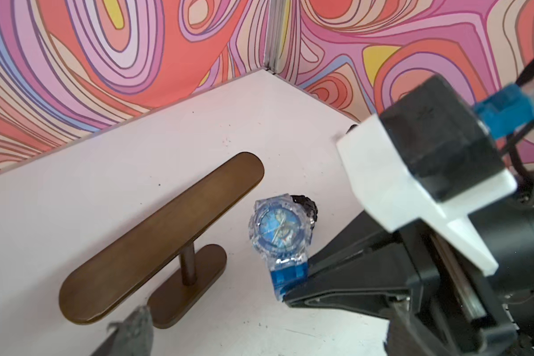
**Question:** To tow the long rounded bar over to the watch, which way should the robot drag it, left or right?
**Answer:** right

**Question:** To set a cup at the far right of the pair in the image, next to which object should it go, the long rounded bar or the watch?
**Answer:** the watch

